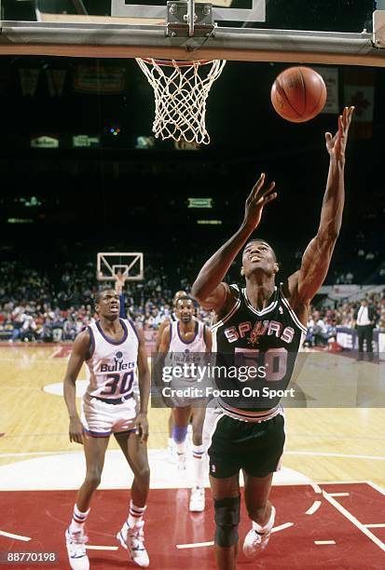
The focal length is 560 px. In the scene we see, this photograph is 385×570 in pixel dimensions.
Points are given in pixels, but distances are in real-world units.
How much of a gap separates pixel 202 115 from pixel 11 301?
17.3 metres

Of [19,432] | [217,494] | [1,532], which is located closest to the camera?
[217,494]

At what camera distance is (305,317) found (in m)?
3.29

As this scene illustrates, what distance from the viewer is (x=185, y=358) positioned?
17.9 feet

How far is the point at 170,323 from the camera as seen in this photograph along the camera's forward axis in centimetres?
551

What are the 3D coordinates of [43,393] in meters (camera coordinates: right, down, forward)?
(-2.61, 1.90, 9.87)

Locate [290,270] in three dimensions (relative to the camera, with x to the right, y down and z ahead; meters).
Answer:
(3.71, -0.55, 21.33)

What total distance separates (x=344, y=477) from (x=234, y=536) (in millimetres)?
2515

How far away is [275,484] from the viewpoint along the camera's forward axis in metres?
5.21

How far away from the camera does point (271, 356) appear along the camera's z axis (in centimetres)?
326

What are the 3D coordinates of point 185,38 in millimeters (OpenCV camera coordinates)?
(-40, -1322, 3020)

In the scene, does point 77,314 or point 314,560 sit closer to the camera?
point 314,560

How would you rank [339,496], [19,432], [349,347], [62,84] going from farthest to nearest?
[62,84], [349,347], [19,432], [339,496]

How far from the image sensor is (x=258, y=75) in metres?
21.5

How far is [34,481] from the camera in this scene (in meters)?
5.31

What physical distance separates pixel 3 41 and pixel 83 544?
10.0 ft

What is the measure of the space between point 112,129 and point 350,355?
1551 cm

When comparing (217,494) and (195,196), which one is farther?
(195,196)

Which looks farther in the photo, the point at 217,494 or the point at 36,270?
the point at 36,270

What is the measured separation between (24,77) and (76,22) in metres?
21.4

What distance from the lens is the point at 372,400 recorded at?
9422mm

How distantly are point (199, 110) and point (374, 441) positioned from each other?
453cm

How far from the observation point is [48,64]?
21.9 meters
